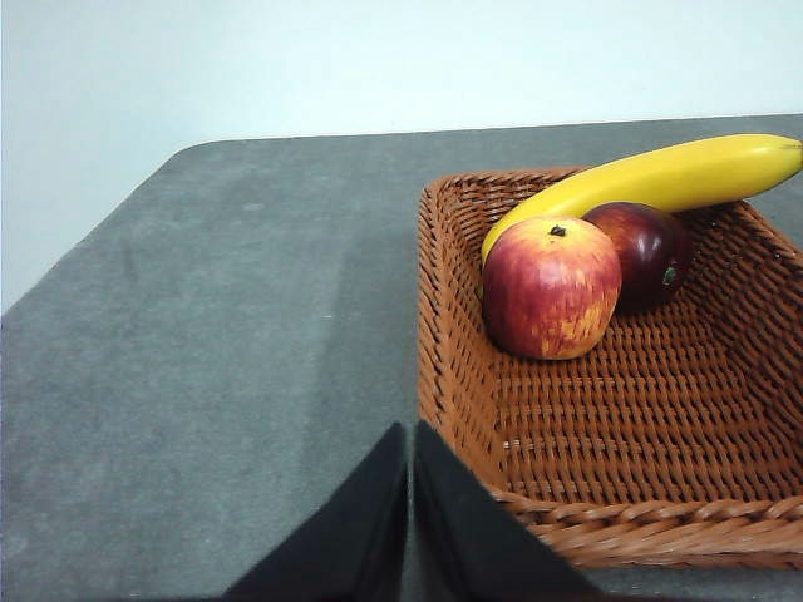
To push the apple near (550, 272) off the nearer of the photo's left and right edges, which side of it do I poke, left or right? Left.
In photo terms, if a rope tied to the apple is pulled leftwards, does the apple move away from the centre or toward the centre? Toward the centre.
